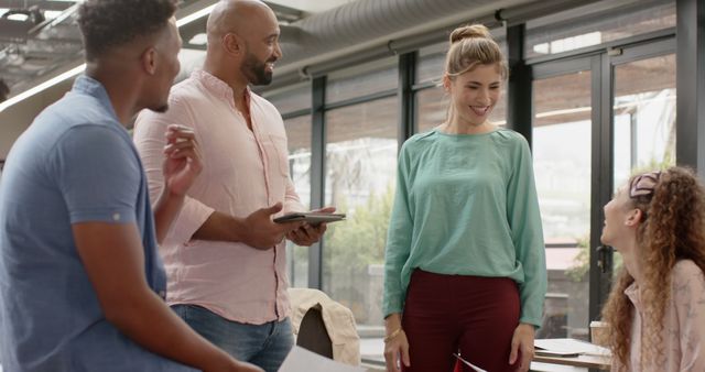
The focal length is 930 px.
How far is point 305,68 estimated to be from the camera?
9.77 m

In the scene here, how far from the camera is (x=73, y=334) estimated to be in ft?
4.44

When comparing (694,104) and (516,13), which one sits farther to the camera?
(516,13)

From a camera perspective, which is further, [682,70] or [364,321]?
[364,321]

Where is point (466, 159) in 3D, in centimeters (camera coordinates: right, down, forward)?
(32, -8, 261)

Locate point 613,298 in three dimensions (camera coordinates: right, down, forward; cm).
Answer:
(82, 36, 293)

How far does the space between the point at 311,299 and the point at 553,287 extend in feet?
10.7

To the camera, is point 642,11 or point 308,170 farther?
point 308,170

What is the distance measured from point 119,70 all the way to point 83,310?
1.30 ft

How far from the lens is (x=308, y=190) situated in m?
10.2

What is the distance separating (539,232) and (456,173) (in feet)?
0.92

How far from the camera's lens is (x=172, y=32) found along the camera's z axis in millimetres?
1581

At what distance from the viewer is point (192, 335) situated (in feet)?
4.63

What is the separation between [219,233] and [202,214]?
6 cm

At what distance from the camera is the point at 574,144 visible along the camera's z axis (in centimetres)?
705

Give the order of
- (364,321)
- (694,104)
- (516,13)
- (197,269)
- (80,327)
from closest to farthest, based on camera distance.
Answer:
1. (80,327)
2. (197,269)
3. (694,104)
4. (516,13)
5. (364,321)

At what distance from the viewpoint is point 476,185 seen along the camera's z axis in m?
2.56

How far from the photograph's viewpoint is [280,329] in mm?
2182

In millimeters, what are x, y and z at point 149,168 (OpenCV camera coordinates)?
(-454, -38, 2072)

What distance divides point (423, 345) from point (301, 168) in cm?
801

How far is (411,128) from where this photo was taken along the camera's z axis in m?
8.69

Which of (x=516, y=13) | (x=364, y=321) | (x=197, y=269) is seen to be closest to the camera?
(x=197, y=269)

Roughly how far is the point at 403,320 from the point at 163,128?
93 cm
